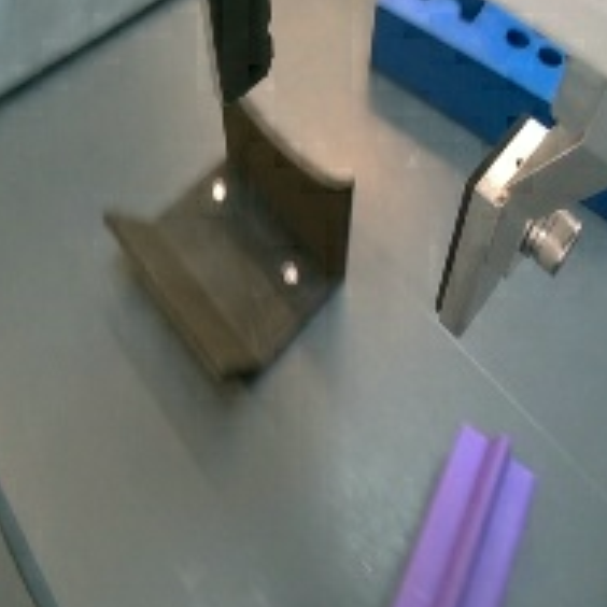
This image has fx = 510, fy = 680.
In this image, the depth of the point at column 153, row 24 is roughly 460 mm.
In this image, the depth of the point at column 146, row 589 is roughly 269 mm.
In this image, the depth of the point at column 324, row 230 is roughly 323 mm.
